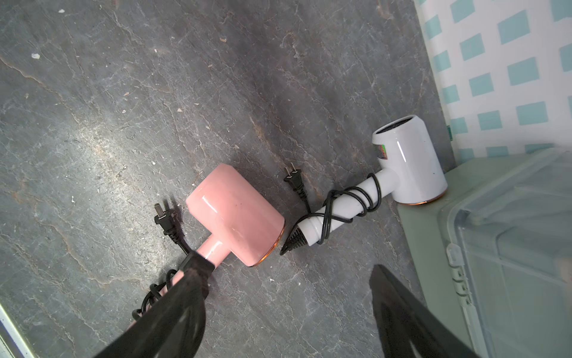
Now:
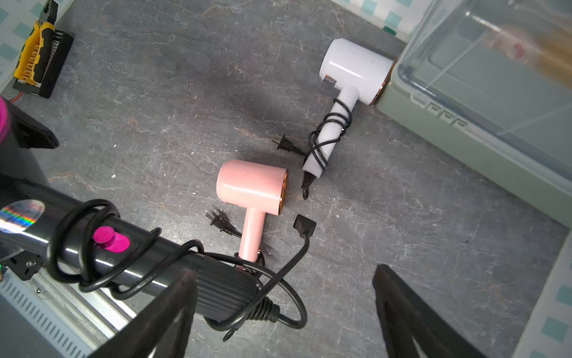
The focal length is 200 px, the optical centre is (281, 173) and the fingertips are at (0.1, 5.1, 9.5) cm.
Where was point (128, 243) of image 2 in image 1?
out of view
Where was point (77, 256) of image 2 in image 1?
out of view
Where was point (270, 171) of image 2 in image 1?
[266, 215]
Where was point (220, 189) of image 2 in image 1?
[197, 201]
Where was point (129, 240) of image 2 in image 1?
out of view
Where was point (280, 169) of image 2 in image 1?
[277, 216]
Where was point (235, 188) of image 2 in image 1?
[216, 212]
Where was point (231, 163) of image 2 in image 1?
[226, 174]
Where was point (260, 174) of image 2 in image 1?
[254, 214]
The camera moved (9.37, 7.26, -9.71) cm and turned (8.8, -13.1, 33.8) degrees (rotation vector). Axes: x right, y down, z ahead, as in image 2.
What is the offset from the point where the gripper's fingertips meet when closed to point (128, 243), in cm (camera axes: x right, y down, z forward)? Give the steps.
Same point in image 1: out of view, so can't triangulate
Depth ~ 15.4 cm
Right of the camera ~ -11.7 cm
Down from the camera ~ 5.0 cm
Offset = (right, down, depth) - fingertips = (-11.7, 5.0, 15.4) - (0.1, 5.1, 9.5) = (-11.8, -0.1, 5.9) cm
Is that point where the fingertips would close? no
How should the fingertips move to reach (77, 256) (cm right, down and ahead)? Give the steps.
Same point in image 1: out of view, so can't triangulate
Depth ~ 14.1 cm
Right of the camera ~ -14.4 cm
Down from the camera ~ 5.5 cm
Offset = (right, down, depth) - fingertips = (-14.4, 5.5, 14.1) - (0.1, 5.1, 9.5) = (-14.5, 0.4, 4.6) cm
Is that point where the fingertips would close? no
